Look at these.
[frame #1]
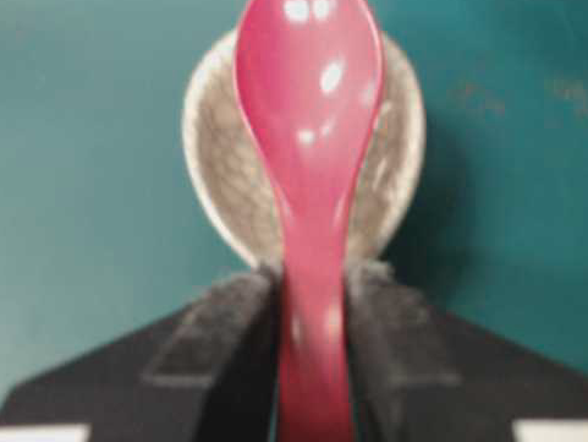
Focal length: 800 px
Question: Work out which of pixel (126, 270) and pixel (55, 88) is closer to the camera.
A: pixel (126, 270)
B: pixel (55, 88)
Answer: A

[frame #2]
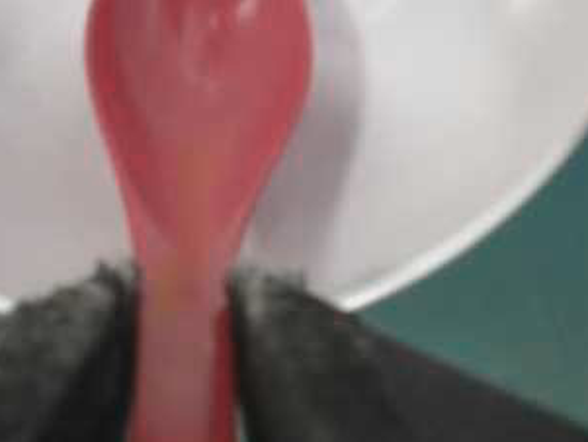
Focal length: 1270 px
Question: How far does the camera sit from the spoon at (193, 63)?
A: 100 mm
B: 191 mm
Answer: B

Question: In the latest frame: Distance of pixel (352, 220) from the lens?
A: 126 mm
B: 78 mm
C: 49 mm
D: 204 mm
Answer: D

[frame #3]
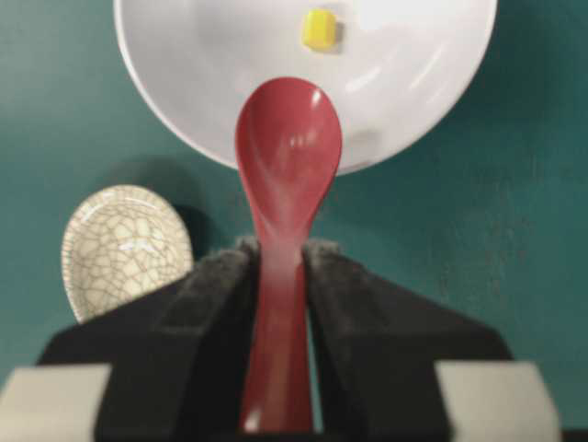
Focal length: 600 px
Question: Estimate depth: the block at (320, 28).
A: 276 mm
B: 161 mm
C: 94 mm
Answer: A

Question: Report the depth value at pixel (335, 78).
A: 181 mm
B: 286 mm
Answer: B

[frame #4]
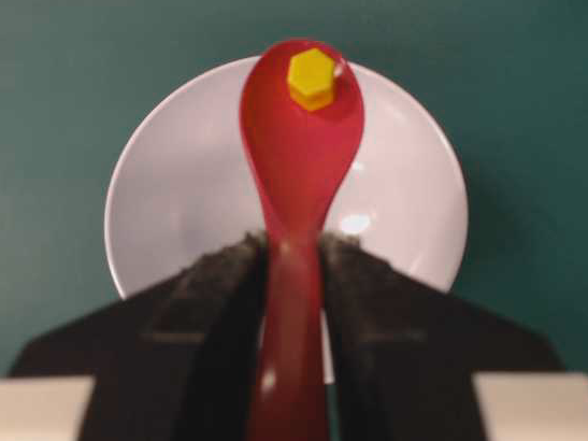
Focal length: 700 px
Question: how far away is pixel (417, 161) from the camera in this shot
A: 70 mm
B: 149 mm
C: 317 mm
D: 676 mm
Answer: C

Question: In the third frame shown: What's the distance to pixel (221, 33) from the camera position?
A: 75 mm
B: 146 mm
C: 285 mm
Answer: C

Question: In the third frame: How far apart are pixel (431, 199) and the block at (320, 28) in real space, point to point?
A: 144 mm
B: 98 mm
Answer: B

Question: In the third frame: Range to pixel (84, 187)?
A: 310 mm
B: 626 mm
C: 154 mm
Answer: A

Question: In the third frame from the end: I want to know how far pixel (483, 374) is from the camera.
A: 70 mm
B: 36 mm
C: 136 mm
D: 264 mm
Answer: D

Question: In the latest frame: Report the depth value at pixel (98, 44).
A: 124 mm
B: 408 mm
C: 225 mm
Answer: B

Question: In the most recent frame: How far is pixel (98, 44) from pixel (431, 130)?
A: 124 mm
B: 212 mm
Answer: B

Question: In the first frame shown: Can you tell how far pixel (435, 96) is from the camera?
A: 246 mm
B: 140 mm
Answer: A

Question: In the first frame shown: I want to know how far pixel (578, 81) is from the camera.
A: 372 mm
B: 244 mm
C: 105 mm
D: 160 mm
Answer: B

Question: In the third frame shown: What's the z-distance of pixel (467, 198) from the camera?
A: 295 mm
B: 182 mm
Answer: A

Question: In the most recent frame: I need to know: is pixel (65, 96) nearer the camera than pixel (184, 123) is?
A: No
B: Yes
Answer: A

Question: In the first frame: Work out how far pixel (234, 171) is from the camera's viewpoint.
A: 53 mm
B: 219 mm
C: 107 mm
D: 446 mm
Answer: B

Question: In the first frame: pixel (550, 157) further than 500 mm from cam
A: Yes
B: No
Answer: B

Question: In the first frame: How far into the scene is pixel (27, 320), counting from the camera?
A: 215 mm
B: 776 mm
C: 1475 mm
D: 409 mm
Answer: A

